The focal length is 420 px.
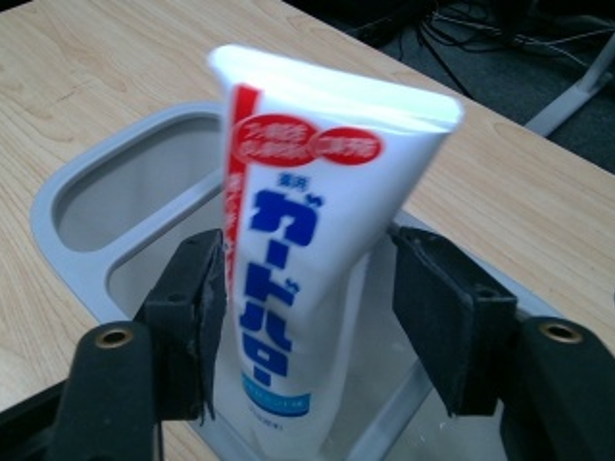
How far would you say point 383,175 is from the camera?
7.5 centimetres

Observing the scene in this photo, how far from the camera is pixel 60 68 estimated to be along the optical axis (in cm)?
33.1

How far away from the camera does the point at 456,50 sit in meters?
1.531

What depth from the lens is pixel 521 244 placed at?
10.09 inches

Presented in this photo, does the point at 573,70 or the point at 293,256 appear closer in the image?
the point at 293,256

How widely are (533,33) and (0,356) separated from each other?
1.867 meters

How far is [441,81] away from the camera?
1.425m

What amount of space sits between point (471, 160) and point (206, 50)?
0.235 meters

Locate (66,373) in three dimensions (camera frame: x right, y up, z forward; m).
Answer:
(-0.118, -0.070, 0.195)

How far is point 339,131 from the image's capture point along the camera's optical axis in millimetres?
73

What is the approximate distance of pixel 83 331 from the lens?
0.208 m

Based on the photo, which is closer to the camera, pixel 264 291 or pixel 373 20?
pixel 264 291

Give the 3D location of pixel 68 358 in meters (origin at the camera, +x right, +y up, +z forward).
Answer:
(-0.119, -0.064, 0.199)

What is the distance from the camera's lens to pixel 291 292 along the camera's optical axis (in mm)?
87

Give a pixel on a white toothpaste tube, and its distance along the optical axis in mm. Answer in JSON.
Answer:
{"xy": [314, 252], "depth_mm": 83}

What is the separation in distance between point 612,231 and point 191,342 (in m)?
0.285

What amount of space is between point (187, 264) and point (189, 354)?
20 millimetres

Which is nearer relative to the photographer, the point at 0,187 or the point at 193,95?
the point at 0,187
